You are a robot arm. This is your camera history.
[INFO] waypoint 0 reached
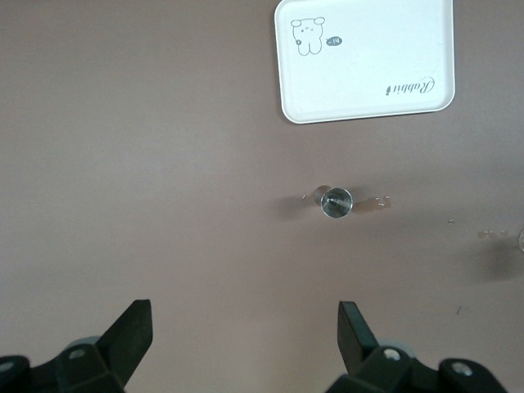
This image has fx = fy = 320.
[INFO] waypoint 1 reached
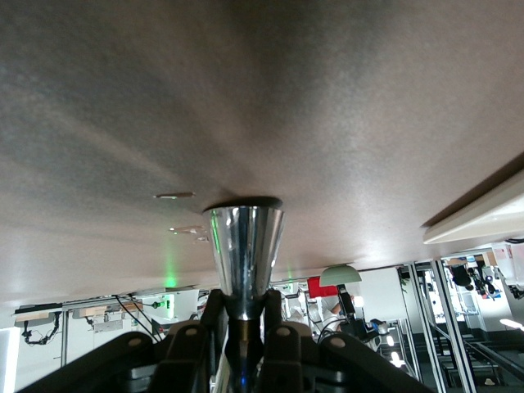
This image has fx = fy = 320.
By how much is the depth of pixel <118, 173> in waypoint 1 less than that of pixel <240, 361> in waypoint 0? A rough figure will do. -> 54 centimetres.
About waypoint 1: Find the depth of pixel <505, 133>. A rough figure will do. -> ~10 centimetres.
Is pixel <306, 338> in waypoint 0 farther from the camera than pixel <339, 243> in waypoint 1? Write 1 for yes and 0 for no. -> 1
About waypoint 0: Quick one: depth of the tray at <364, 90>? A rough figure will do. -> ~57 centimetres.
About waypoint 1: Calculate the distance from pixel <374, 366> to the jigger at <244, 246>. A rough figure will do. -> ~7 centimetres.
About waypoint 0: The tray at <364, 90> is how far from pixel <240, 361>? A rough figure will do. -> ~58 centimetres.
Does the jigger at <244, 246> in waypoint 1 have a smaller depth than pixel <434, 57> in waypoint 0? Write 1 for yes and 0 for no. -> 1
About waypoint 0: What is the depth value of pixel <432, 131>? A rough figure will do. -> ~58 centimetres.
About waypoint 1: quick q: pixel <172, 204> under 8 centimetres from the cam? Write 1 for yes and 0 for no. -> 0
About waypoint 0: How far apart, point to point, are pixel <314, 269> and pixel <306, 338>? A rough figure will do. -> ~14 centimetres.
